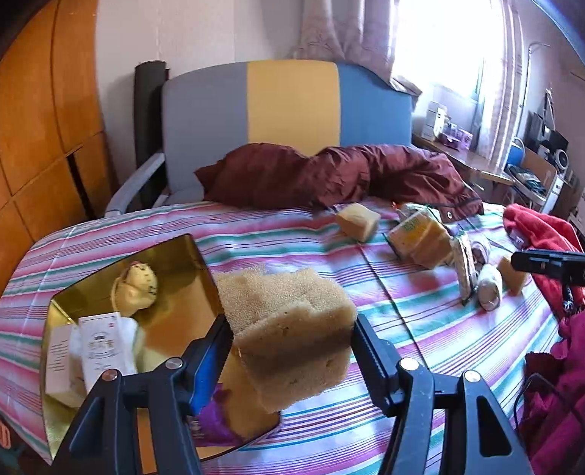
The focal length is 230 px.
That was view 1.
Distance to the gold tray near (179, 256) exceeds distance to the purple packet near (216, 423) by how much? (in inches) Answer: Approximately 6.6 in
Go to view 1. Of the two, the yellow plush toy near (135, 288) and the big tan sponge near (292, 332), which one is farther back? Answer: The yellow plush toy
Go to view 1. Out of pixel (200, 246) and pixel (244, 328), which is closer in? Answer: Pixel (244, 328)
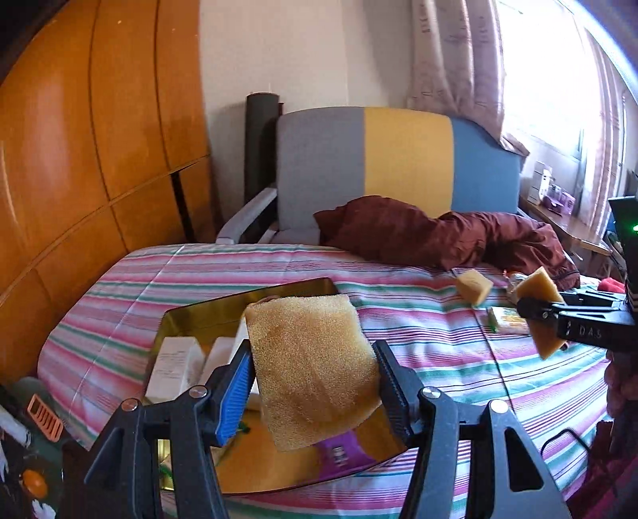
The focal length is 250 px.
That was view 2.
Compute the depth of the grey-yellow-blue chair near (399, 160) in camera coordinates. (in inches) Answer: Approximately 32.4 in
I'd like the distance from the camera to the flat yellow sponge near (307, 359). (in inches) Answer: Approximately 4.0 in
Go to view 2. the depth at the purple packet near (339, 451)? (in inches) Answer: Approximately 7.2 in
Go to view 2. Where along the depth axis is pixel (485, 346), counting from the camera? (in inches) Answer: Approximately 11.5 in
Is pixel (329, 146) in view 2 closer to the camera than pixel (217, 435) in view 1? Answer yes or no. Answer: No
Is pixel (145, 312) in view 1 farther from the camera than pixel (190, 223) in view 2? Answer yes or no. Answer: No
